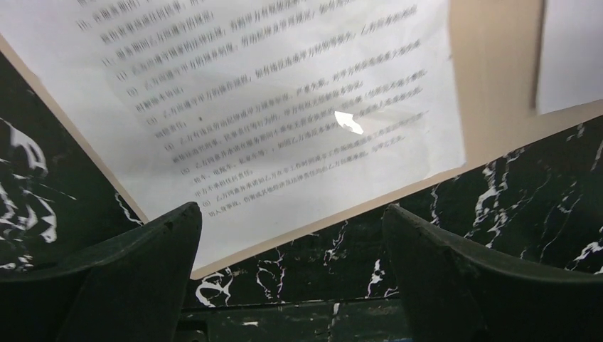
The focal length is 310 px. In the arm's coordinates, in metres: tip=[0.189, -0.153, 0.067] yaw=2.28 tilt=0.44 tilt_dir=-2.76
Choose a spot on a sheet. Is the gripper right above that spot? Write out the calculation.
Sheet: pixel (270, 107)
Where the gripper would land: (280, 165)
Gap right in the picture: about -0.004 m
Gap up in the picture: about 0.038 m
Picture right, in the arm's axes = (cos(yaw), sin(yaw)) = (cos(2.28), sin(2.28)) = (-0.651, 0.759)
Picture up, in the arm's axes = (-sin(yaw), cos(yaw)) = (-0.759, -0.651)
Move = gap right * picture right + gap up * picture up = -0.004 * (-0.651, 0.759) + 0.038 * (-0.759, -0.651) = (-0.026, -0.028) m
Target = tip + move = (0.189, -0.153) + (-0.026, -0.028) = (0.163, -0.181) m
Distance to move = sqrt((-0.026)^2 + (-0.028)^2) = 0.038 m
Lined up (within 0.02 m)? 0.038 >= 0.02, so no
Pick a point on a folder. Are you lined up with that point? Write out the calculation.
Folder: pixel (491, 71)
Where the gripper would land: (280, 165)
Gap right in the picture: about 0.129 m
Gap up in the picture: about 0.057 m
Picture right, in the arm's axes = (cos(yaw), sin(yaw)) = (cos(2.28), sin(2.28)) = (-0.651, 0.759)
Picture up, in the arm's axes = (-sin(yaw), cos(yaw)) = (-0.759, -0.651)
Move = gap right * picture right + gap up * picture up = 0.129 * (-0.651, 0.759) + 0.057 * (-0.759, -0.651) = (-0.127, 0.061) m
Target = tip + move = (0.189, -0.153) + (-0.127, 0.061) = (0.062, -0.092) m
Distance to move = sqrt((-0.127)^2 + 0.061^2) = 0.141 m
Lined up (within 0.02 m)? 0.141 >= 0.02, so no
